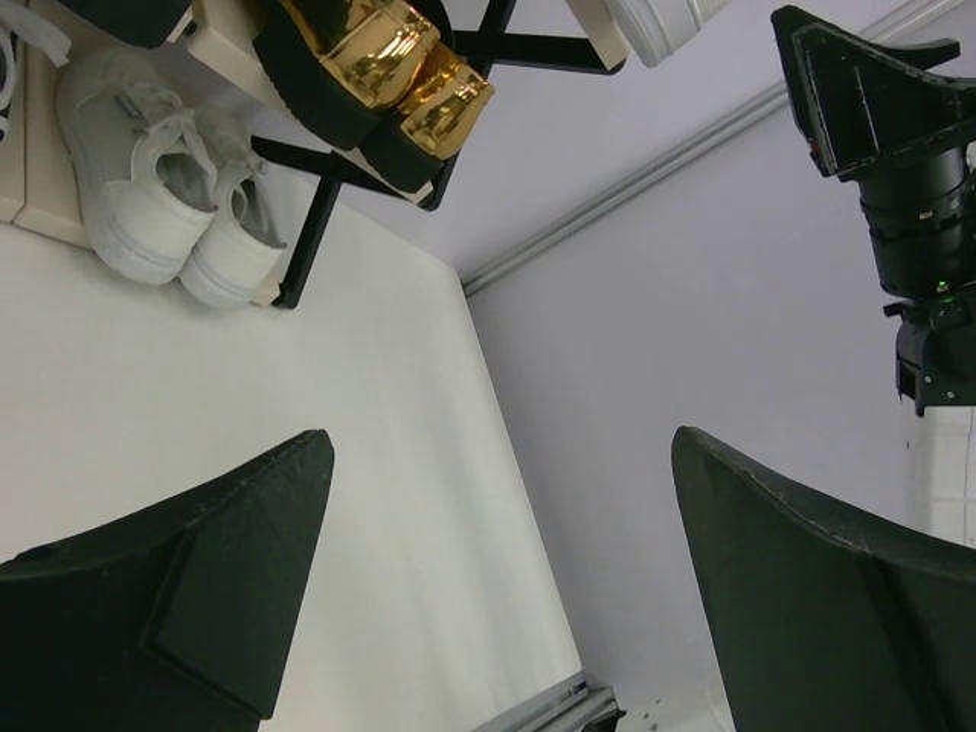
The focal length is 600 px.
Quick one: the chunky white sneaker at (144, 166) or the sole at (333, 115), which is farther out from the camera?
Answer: chunky white sneaker
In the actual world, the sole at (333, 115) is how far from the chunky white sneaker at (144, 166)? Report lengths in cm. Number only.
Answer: 17.2
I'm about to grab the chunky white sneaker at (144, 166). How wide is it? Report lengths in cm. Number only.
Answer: 9.8
